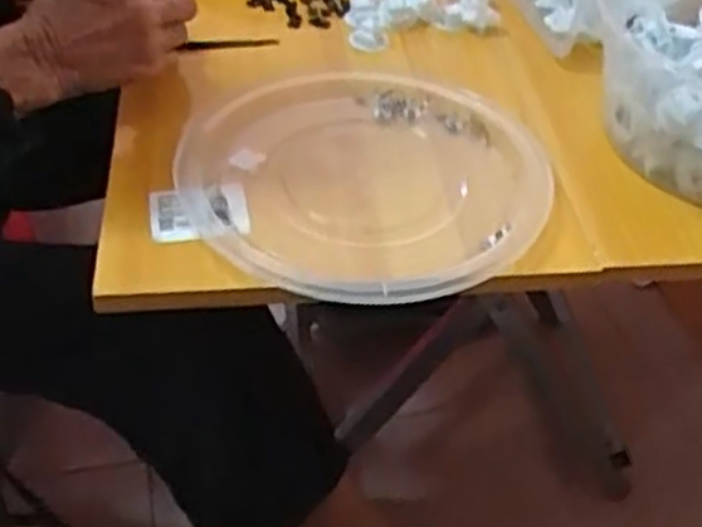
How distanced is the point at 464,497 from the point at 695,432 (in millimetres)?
297

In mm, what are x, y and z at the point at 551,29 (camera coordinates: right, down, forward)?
(170, -198, 797)

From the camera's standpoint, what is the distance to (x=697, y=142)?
2.001 feet

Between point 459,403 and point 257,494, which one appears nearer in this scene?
point 257,494

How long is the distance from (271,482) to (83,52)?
13.21 inches

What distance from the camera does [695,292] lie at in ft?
3.619

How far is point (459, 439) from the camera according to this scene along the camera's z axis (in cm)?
127.2

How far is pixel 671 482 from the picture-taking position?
119.5 cm

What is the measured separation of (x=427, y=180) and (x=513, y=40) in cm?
23.3

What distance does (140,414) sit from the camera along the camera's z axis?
707 mm

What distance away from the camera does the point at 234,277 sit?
21.93 inches

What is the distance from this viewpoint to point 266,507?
730 millimetres

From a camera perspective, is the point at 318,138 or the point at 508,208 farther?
the point at 318,138

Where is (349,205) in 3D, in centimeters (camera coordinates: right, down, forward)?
(-0.1, -3.8, 62.4)

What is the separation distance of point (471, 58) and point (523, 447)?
620mm

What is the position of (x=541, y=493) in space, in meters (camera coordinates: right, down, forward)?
(0.243, 0.291, 1.239)

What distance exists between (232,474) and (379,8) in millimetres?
395

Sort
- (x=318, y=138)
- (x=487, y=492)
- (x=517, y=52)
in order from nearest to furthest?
(x=318, y=138), (x=517, y=52), (x=487, y=492)

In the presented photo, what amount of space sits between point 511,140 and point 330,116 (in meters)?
0.131

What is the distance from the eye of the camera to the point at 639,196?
0.656 metres

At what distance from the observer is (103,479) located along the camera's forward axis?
106.1cm

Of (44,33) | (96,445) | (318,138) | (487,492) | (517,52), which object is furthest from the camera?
(487,492)

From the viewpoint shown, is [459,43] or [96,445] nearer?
[459,43]
